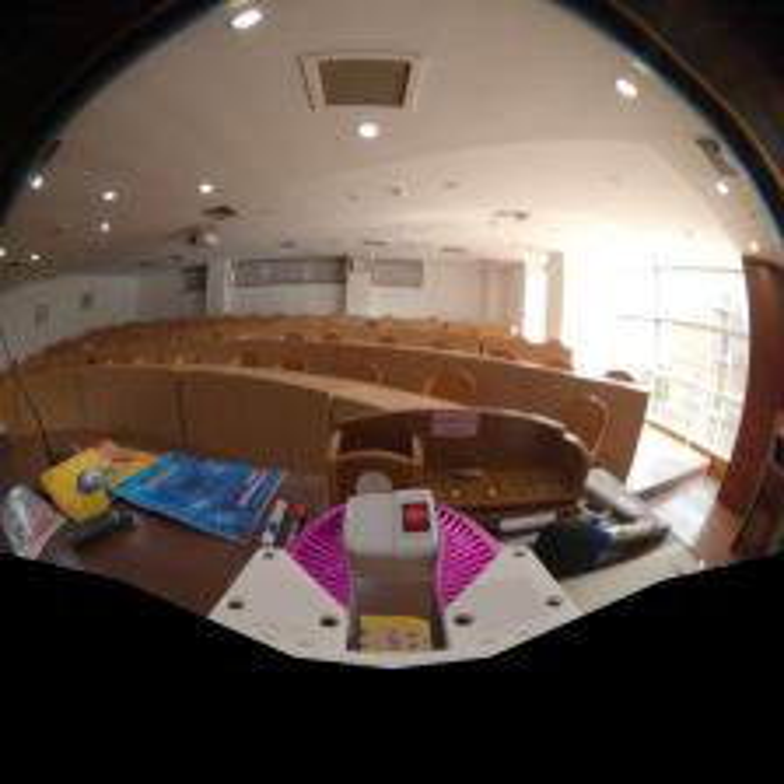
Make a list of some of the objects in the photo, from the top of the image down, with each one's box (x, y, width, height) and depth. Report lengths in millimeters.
ceiling projector: [189, 224, 28, 21], 2997 mm
wooden chair: [231, 350, 31, 18], 2989 mm
wooden chair: [273, 354, 35, 20], 2813 mm
wooden chair: [350, 360, 32, 25], 2375 mm
wooden chair: [424, 368, 52, 38], 2377 mm
wooden chair: [553, 396, 56, 62], 1618 mm
blue book: [112, 452, 175, 90], 408 mm
blue and white marker: [259, 500, 28, 50], 349 mm

